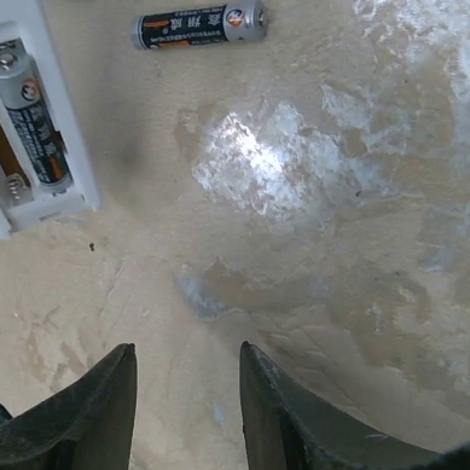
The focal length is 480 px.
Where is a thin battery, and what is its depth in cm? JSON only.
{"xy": [10, 65], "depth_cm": 10.8}
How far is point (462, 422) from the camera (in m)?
0.141
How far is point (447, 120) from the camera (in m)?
0.121
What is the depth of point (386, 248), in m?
0.138
